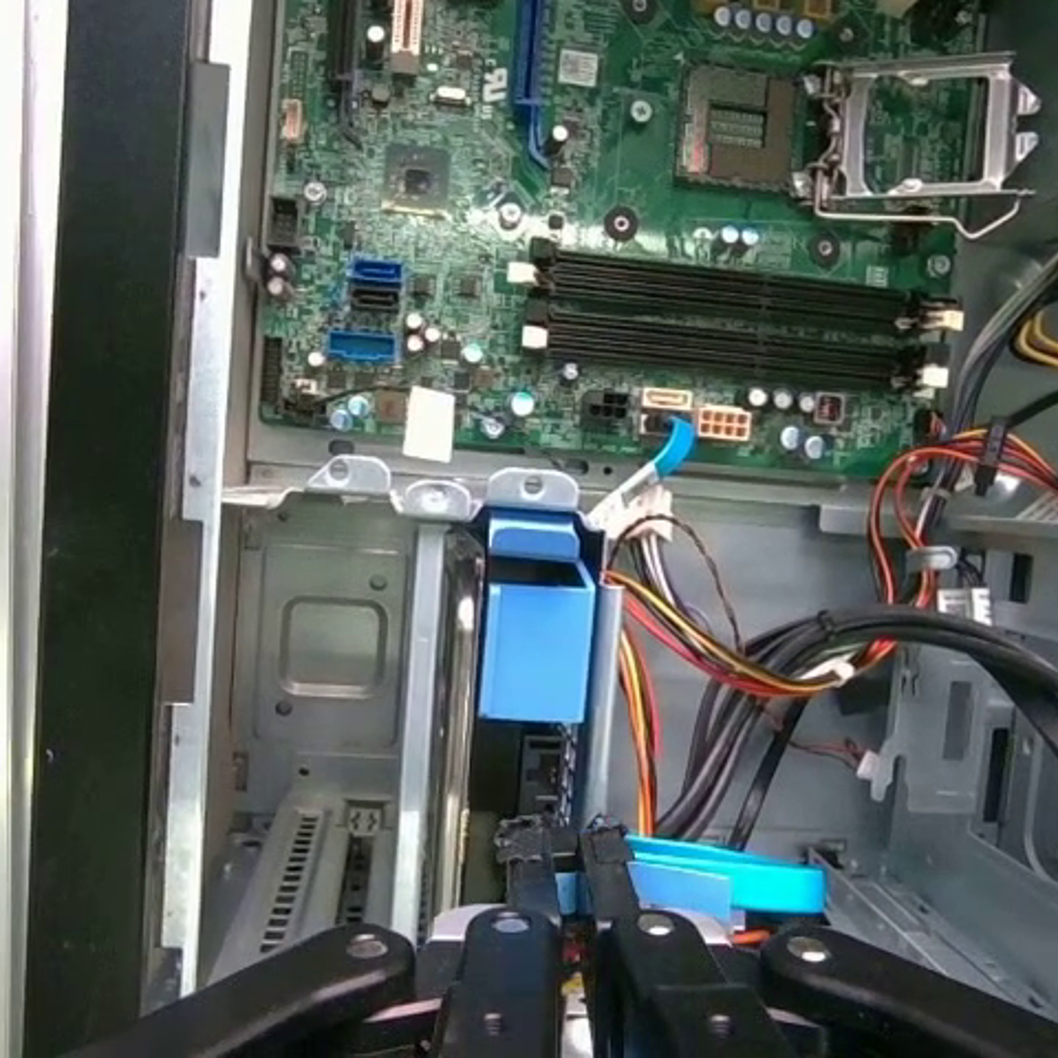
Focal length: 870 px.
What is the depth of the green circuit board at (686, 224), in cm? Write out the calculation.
True size: about 24.6 cm
Edge pixels: (270, 197), (952, 242)
Size in pixels = sqrt((952 - 270)^2 + (242 - 197)^2) = 683 px
Depth = focal length * true size / size in pixels = 870 * 24.6 / 683 = 31.3 cm
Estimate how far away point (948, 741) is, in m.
0.290
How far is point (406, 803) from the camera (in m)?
0.174
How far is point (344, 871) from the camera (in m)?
0.266
